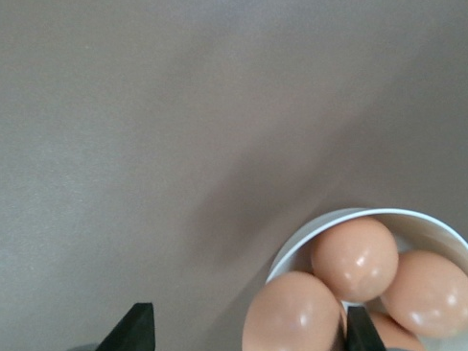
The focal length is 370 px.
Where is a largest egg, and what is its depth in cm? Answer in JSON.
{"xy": [292, 333], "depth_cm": 13.9}
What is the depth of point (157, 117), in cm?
19.0
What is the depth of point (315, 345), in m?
0.14
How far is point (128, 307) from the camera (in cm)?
20.6
